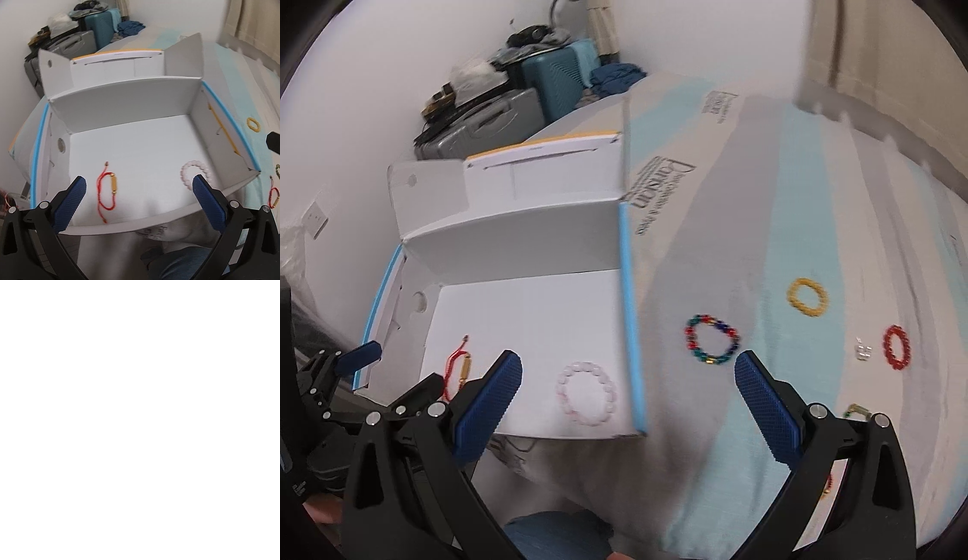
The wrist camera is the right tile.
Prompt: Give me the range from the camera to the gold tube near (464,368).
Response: 0.294 meters or so.

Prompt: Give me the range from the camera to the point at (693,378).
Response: 0.281 meters or so.

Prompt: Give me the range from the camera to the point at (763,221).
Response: 0.422 meters or so.

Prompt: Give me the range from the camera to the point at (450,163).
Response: 0.403 meters or so.

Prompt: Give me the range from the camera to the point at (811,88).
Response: 0.676 meters or so.

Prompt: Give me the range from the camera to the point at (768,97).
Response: 0.784 meters or so.

